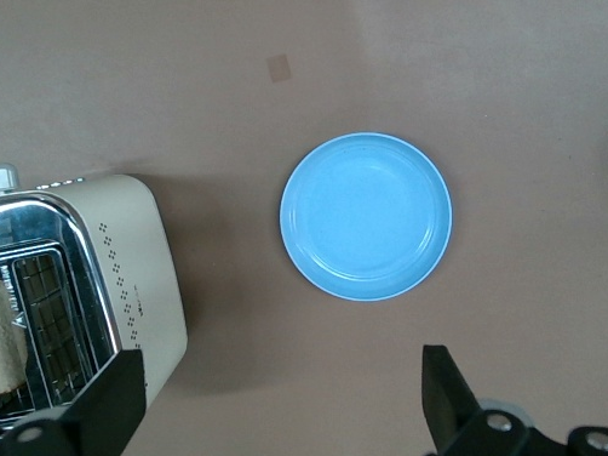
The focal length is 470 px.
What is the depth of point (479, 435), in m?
0.100
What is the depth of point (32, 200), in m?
0.392
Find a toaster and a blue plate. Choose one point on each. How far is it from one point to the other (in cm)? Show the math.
Toaster: pixel (76, 248), depth ≈ 39.5 cm
Blue plate: pixel (365, 205), depth ≈ 55.8 cm
Gap in the image plane ≈ 26.2 cm
Depth gap = 55.8 - 39.5 = 16.3 cm
Total distance = √(gap in the image plane² + depth gap²) = √(26.2² + 16.3²) = 30.9 cm
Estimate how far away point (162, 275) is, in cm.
52.8
